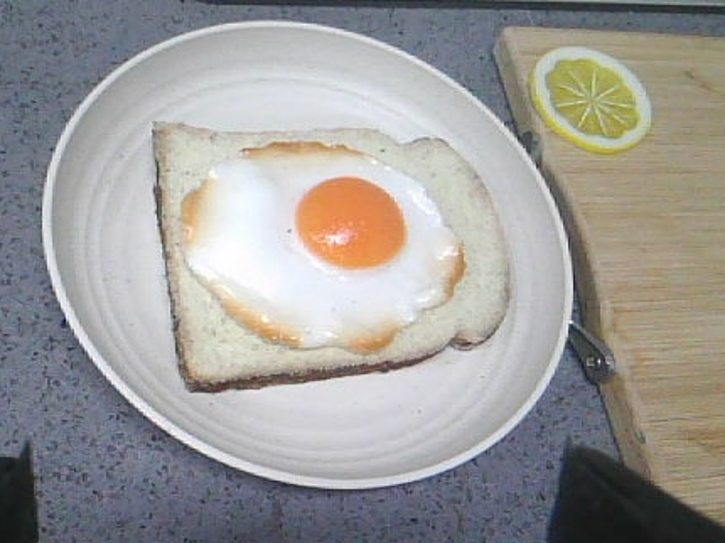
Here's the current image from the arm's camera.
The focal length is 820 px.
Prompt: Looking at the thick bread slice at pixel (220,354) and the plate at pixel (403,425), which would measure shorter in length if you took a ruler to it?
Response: thick bread slice

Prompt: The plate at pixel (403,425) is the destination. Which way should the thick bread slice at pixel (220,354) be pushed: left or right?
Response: right

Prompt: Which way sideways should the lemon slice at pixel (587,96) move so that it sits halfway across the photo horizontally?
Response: left

